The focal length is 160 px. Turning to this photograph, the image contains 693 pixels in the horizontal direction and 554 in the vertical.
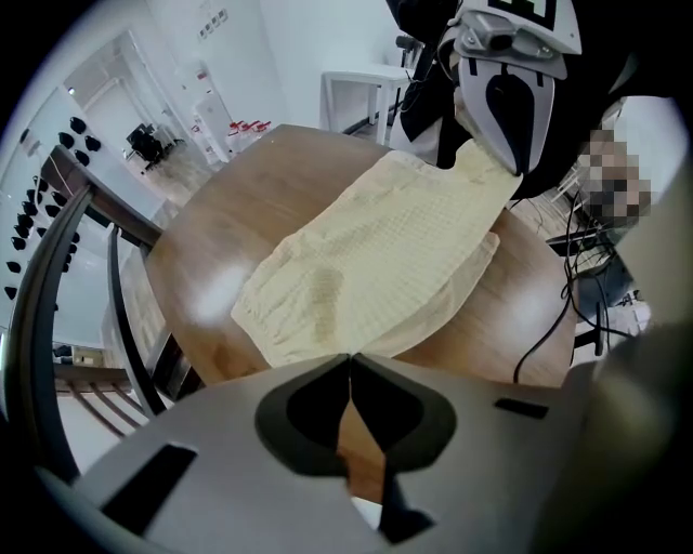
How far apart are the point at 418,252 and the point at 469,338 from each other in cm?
14.4

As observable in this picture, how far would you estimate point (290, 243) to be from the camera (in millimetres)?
247

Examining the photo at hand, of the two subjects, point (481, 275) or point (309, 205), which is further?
point (309, 205)

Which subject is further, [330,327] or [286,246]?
[286,246]

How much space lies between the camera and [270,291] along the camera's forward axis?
222 mm

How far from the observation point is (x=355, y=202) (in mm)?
259

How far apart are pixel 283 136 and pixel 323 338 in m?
0.55

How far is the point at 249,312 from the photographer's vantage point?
220 mm

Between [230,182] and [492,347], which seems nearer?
[492,347]

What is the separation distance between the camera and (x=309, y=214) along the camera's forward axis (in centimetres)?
26.9

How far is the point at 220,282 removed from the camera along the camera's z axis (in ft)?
0.79

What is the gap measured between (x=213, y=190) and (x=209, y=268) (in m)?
0.23

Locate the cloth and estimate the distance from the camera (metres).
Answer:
[380, 260], 0.215 metres

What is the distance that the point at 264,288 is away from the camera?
0.23m

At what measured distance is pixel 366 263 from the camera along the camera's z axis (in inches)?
8.52

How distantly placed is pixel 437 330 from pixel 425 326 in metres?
0.03

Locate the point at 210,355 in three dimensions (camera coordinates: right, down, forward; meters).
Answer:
(-0.217, 0.124, 0.204)

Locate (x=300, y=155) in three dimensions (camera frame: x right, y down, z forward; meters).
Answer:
(-0.110, -0.297, 0.332)
